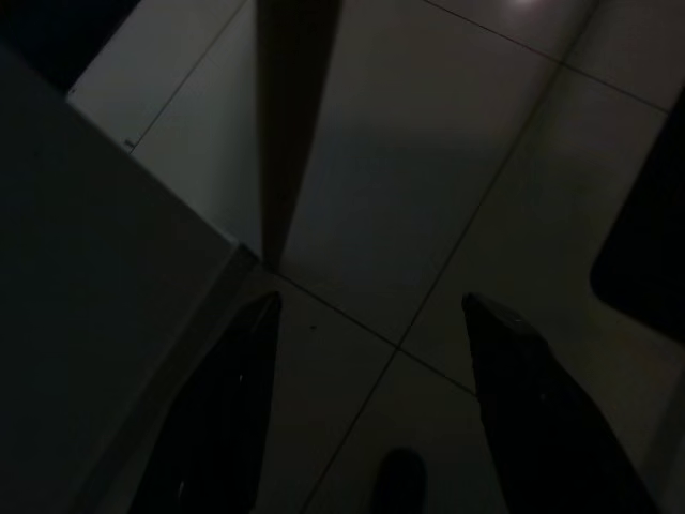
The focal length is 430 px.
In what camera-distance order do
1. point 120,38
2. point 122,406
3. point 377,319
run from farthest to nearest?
point 120,38, point 377,319, point 122,406

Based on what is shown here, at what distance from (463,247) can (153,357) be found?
0.51 m

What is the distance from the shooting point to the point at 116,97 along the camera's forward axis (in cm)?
84.0

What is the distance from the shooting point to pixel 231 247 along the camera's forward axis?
0.63 m

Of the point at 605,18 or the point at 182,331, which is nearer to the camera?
the point at 182,331

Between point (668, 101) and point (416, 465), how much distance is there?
0.79 meters

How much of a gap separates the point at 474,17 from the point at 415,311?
1.934 ft

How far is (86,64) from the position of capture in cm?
84.8

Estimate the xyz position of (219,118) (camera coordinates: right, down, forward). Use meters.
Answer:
(-0.234, -0.266, 0.811)

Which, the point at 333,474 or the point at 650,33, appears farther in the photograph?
the point at 650,33

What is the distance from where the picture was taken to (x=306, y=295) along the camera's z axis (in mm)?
717

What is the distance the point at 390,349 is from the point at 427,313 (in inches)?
3.35

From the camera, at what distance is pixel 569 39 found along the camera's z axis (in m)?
0.82

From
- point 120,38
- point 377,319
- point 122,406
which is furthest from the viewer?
point 120,38

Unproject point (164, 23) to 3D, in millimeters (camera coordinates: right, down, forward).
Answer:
(-366, -481, 866)

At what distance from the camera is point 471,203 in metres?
0.75

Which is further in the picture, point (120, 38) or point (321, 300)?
point (120, 38)

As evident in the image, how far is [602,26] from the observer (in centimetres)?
82.0

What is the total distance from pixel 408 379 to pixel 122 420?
0.42m

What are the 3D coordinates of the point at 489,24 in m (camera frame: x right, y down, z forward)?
(0.286, -0.457, 0.828)

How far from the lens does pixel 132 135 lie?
0.82m

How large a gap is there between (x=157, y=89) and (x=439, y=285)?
657 millimetres

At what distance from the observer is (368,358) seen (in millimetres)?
686
